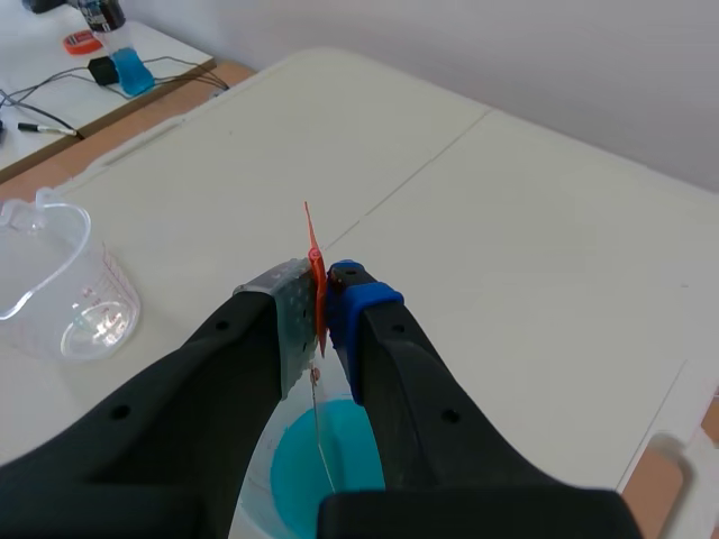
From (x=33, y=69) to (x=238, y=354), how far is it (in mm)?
1299

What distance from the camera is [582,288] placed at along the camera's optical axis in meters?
0.319

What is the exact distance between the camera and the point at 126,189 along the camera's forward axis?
1.390 feet

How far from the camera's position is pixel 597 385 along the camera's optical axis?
0.904ft

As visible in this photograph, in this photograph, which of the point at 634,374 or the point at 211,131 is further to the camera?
the point at 211,131

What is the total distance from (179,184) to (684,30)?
1.682 ft

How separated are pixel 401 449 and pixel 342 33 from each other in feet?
2.550

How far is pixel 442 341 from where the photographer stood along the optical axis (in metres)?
0.303

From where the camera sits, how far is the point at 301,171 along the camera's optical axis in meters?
0.421

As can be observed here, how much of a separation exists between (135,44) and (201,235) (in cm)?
96.6

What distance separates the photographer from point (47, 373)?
0.310 meters

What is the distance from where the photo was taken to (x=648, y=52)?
1.481 ft

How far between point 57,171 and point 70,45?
1.563 feet

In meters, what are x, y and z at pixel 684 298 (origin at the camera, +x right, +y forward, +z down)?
(0.225, 0.307, 0.022)

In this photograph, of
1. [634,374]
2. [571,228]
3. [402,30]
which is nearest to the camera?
[634,374]

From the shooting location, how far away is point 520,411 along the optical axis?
27.0cm

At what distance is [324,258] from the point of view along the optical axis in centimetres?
35.5

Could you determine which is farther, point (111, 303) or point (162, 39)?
point (162, 39)

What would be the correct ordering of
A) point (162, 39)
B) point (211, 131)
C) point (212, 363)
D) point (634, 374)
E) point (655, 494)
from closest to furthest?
1. point (212, 363)
2. point (655, 494)
3. point (634, 374)
4. point (211, 131)
5. point (162, 39)

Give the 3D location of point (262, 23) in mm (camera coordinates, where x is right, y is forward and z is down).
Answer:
(-203, 847, -474)

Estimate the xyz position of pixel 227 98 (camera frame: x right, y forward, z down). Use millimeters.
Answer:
(-161, 507, -196)

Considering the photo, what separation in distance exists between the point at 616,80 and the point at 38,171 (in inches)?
37.15

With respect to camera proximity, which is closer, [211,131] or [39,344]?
[39,344]
